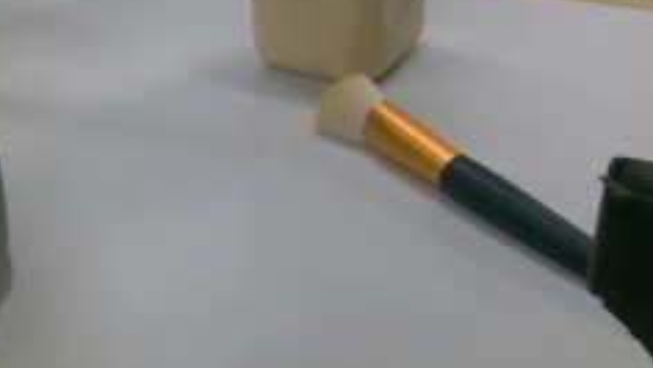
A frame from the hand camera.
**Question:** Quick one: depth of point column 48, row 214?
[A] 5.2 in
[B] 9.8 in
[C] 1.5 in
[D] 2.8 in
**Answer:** [B] 9.8 in

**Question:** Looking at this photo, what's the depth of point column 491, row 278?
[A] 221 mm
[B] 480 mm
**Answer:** [A] 221 mm

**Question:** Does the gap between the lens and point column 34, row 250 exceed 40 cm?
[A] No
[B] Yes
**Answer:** [A] No

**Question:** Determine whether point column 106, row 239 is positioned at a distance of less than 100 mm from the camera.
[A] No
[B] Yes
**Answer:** [A] No

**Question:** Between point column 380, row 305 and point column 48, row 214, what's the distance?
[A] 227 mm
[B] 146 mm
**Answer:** [B] 146 mm

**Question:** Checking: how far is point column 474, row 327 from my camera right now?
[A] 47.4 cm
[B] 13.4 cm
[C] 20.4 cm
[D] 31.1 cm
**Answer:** [C] 20.4 cm

